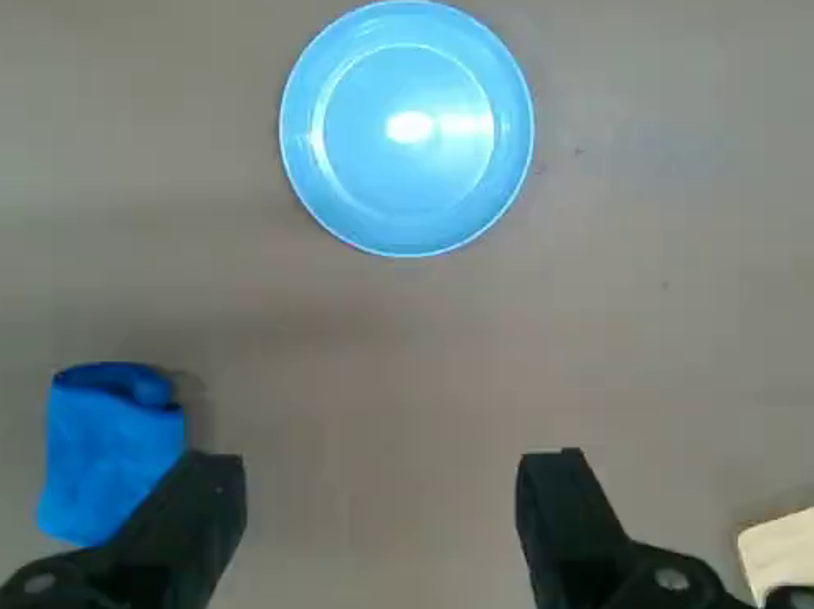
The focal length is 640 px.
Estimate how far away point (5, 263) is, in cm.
52.8
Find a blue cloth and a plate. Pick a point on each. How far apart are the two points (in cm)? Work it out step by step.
Blue cloth: pixel (114, 421), depth ≈ 51.5 cm
Plate: pixel (408, 122), depth ≈ 51.1 cm
Difference in the image plane ≈ 33.9 cm
Depth difference = 51.5 - 51.1 = 0.4 cm
Distance = √(difference in the image plane² + depth difference²) = √(33.9² + 0.4²) = 33.9 cm
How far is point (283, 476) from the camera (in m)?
0.56
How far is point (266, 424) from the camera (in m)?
0.56
